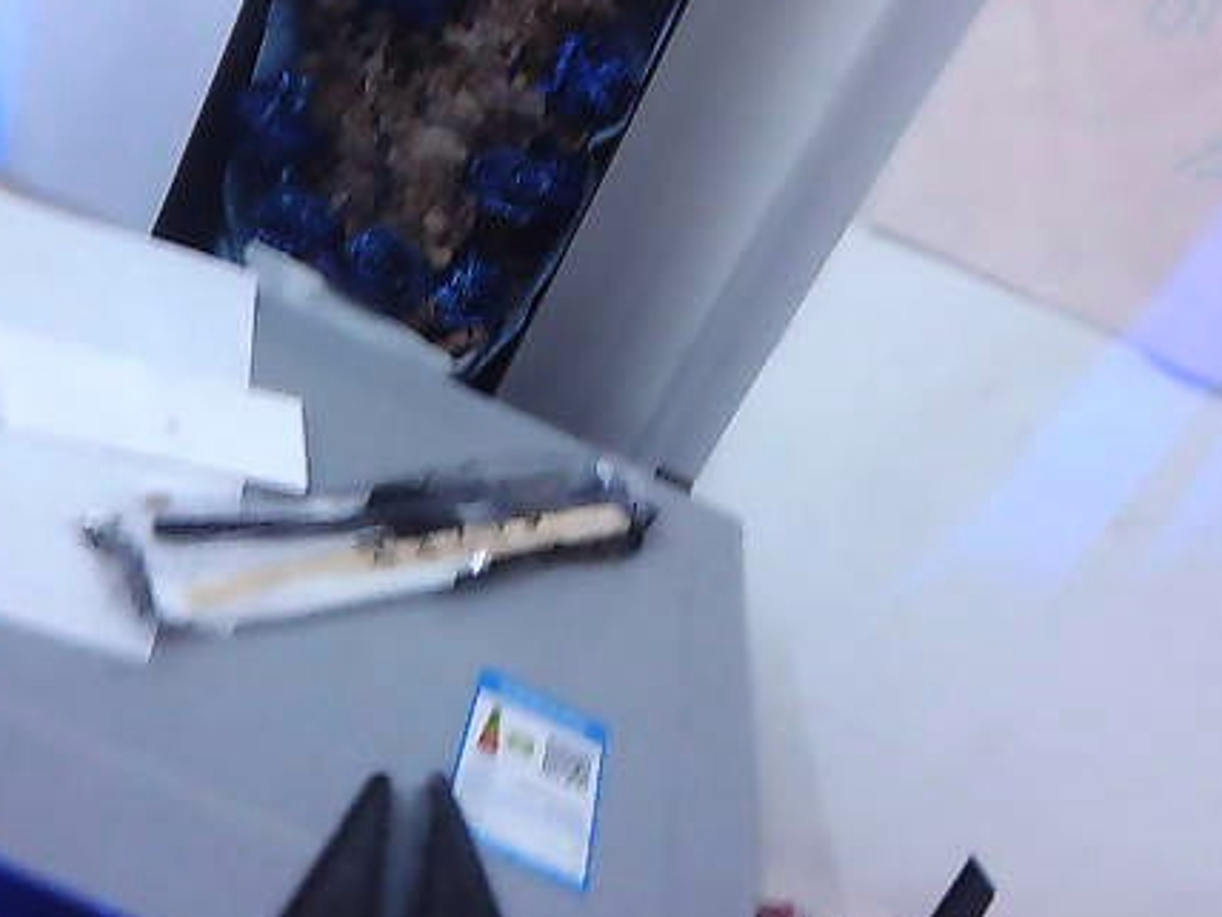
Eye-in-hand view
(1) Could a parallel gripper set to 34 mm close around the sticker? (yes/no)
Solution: no
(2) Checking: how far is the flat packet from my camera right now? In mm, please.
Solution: 431 mm
